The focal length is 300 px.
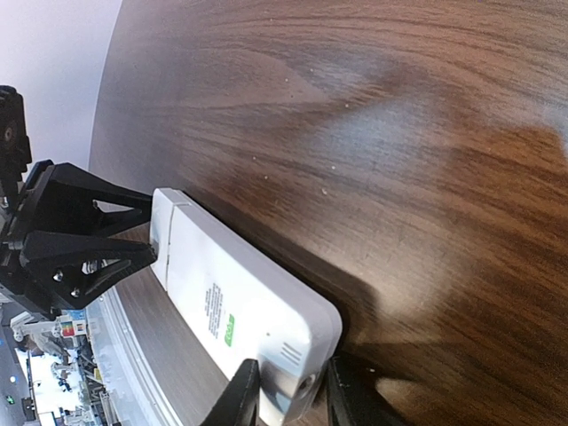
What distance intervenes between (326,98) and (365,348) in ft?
0.269

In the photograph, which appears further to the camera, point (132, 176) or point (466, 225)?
point (132, 176)

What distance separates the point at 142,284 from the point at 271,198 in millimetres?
196

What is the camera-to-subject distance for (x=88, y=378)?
7.754 feet

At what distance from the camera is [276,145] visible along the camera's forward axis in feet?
0.372

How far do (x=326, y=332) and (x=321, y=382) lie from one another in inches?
1.23

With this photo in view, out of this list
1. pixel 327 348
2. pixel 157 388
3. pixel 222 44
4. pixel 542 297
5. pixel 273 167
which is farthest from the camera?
pixel 157 388

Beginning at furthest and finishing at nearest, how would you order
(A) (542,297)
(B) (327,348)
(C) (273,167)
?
(C) (273,167) > (B) (327,348) > (A) (542,297)

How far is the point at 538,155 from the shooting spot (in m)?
0.051

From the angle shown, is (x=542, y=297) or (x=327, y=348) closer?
(x=542, y=297)

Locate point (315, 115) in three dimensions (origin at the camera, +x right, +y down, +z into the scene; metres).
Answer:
(0.009, -0.032, 0.099)

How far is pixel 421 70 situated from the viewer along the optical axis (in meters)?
0.071

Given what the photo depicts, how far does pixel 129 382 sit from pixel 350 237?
0.428 metres

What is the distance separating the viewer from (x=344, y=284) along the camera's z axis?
0.092 m

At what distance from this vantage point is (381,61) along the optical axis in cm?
8.0

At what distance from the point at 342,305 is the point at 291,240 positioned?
0.030 meters

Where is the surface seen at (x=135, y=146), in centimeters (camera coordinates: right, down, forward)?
(-14.4, -6.1, 25.5)

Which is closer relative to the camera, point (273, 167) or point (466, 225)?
point (466, 225)

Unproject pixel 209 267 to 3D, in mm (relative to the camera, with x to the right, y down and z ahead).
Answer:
(-31, 22, 115)

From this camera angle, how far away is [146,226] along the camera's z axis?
0.230 metres

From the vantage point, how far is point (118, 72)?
35.5 centimetres

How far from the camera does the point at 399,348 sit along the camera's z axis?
0.077 metres
